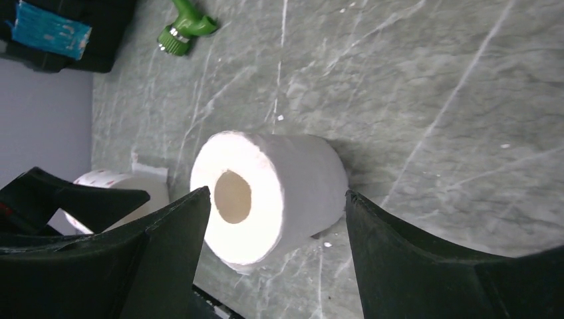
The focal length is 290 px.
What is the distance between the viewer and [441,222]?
22.9 centimetres

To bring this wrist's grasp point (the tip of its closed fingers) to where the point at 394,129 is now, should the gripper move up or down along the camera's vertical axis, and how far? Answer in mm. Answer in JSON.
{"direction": "up", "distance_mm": 43}

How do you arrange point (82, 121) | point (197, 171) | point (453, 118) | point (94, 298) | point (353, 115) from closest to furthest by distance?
point (94, 298), point (453, 118), point (197, 171), point (353, 115), point (82, 121)

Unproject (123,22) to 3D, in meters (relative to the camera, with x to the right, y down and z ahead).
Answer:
(-0.286, -0.237, 0.498)

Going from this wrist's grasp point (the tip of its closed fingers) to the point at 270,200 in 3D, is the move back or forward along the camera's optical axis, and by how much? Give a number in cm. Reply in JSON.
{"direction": "forward", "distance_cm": 4.9}

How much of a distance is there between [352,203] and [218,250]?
14.5 centimetres

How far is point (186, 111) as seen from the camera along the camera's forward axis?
42.0 cm

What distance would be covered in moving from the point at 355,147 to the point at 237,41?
20.1cm

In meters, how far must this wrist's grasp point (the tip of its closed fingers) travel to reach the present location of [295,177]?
0.058

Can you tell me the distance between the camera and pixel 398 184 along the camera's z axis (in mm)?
247

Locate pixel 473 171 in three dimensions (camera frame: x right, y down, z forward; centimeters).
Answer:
(14.0, 1.0, 21.5)

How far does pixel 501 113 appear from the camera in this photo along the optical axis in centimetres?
20.4

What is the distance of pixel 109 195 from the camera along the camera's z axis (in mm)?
330

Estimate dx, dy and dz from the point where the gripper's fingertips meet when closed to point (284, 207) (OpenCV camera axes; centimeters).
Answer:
(0.4, 1.4, 4.3)

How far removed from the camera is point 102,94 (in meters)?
0.584

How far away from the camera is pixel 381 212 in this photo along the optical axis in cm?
10.8

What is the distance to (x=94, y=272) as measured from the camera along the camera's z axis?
6.2 cm

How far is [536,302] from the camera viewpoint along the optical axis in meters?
0.038

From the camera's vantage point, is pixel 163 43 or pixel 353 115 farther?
pixel 163 43

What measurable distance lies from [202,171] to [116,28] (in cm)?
41.5

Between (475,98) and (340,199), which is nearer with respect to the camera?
(475,98)

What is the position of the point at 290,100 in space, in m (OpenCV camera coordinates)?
(0.004, -0.062, 0.310)

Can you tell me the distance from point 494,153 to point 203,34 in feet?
1.149

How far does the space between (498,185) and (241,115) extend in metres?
0.266

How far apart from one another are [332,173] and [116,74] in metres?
0.502

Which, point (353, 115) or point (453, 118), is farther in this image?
point (353, 115)

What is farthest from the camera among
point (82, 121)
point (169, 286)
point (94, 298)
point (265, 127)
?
point (82, 121)
